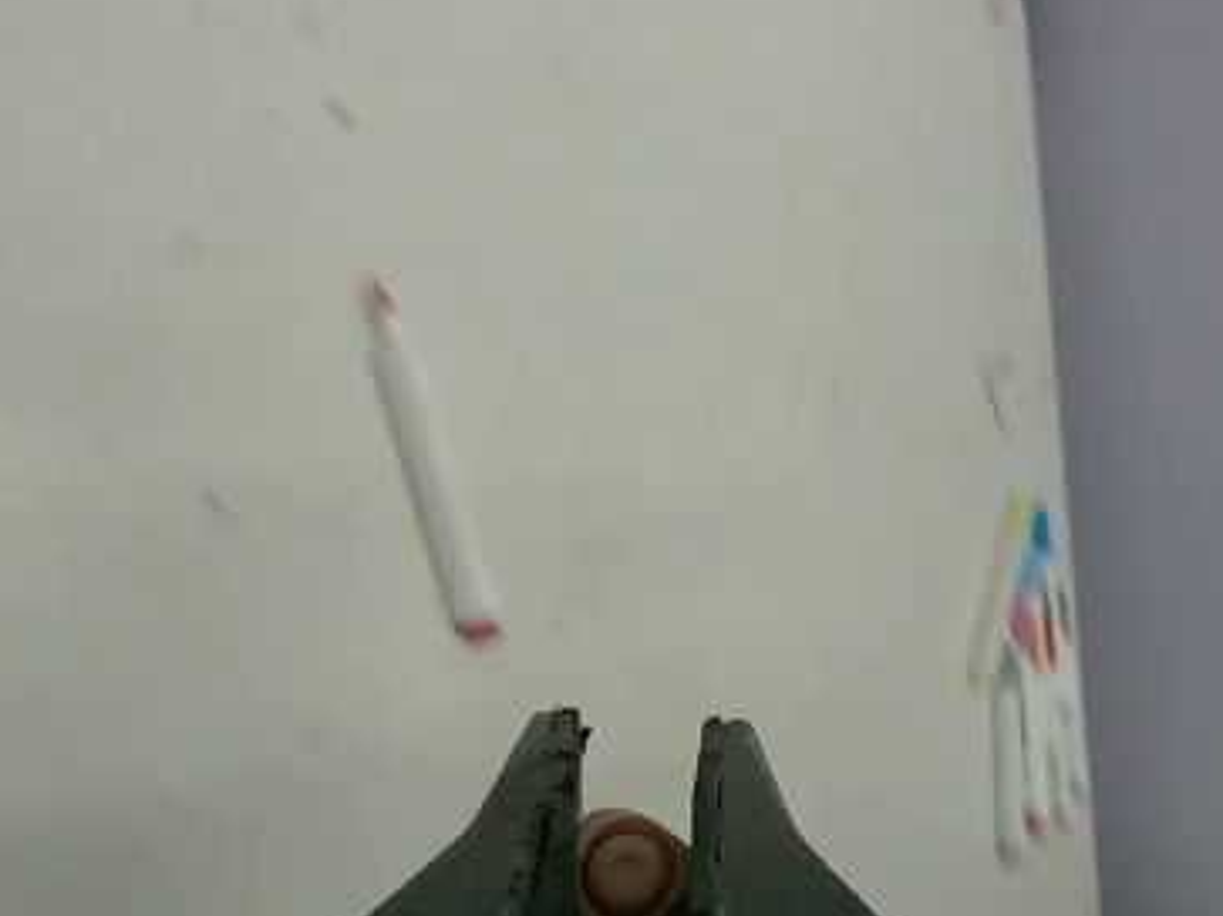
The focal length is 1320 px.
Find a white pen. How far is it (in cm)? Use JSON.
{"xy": [466, 594], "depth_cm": 40.9}
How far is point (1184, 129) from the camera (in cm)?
81.4
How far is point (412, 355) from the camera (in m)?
0.401
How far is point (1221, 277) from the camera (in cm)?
80.0
